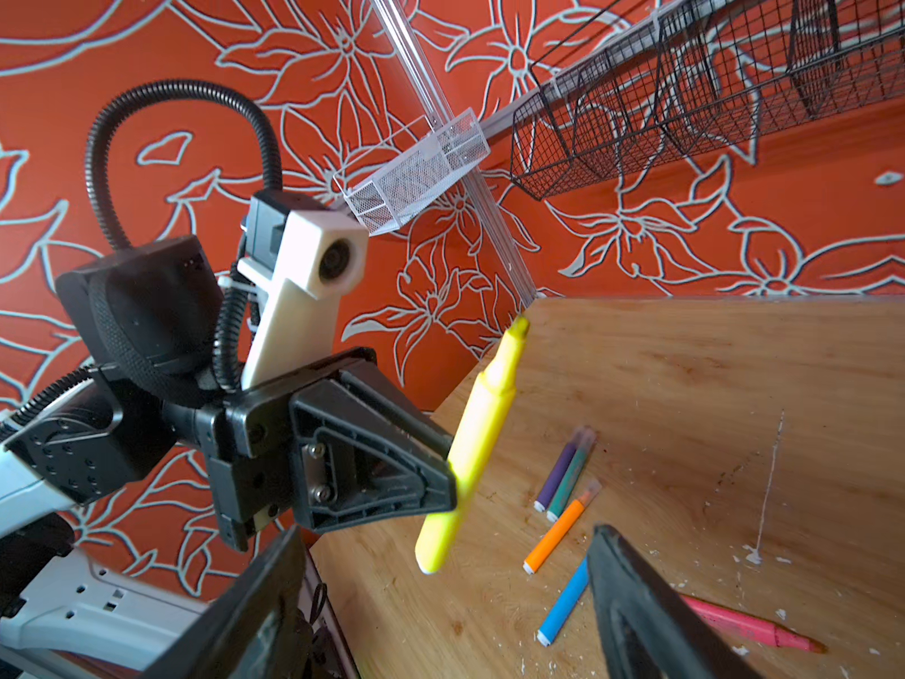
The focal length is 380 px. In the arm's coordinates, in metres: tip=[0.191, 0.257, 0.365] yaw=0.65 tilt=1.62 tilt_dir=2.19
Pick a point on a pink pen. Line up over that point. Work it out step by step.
Pink pen: pixel (759, 630)
Going straight down, the gripper lands: below the picture
Error right in the picture ≈ 0.088 m
Error up in the picture ≈ 0.117 m
Picture right, in the arm's axes = (cos(yaw), sin(yaw)) = (cos(0.65), sin(0.65)) = (0.796, 0.605)
Picture up, in the arm's axes = (-sin(yaw), cos(yaw)) = (-0.605, 0.796)
Move = error right * picture right + error up * picture up = 0.088 * (0.796, 0.605) + 0.117 * (-0.605, 0.796) = (-0.001, 0.146) m
New position = tip + move = (0.191, 0.257) + (-0.001, 0.146) = (0.190, 0.403) m
Length of the move = sqrt((-0.001)^2 + 0.146^2) = 0.146 m
Lined up to begin with (within 0.02 m)? 0.146 >= 0.02, so no
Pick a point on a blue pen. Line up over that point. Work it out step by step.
Blue pen: pixel (567, 602)
Going straight down, the gripper lands: below the picture
Error right in the picture ≈ -0.056 m
Error up in the picture ≈ 0.186 m
Picture right, in the arm's axes = (cos(yaw), sin(yaw)) = (cos(0.65), sin(0.65)) = (0.796, 0.605)
Picture up, in the arm's axes = (-sin(yaw), cos(yaw)) = (-0.605, 0.796)
Move = error right * picture right + error up * picture up = -0.056 * (0.796, 0.605) + 0.186 * (-0.605, 0.796) = (-0.157, 0.114) m
New position = tip + move = (0.191, 0.257) + (-0.157, 0.114) = (0.034, 0.371) m
Length of the move = sqrt((-0.157)^2 + 0.114^2) = 0.194 m
Lined up to begin with (within 0.02 m)? 0.194 >= 0.02, so no
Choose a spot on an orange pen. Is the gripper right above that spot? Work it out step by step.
Orange pen: pixel (563, 524)
Going straight down, the gripper lands: below the picture
Error right in the picture ≈ -0.034 m
Error up in the picture ≈ 0.262 m
Picture right, in the arm's axes = (cos(yaw), sin(yaw)) = (cos(0.65), sin(0.65)) = (0.796, 0.605)
Picture up, in the arm's axes = (-sin(yaw), cos(yaw)) = (-0.605, 0.796)
Move = error right * picture right + error up * picture up = -0.034 * (0.796, 0.605) + 0.262 * (-0.605, 0.796) = (-0.186, 0.188) m
New position = tip + move = (0.191, 0.257) + (-0.186, 0.188) = (0.005, 0.445) m
Length of the move = sqrt((-0.186)^2 + 0.188^2) = 0.264 m
Lined up (within 0.02 m)? 0.264 >= 0.02, so no
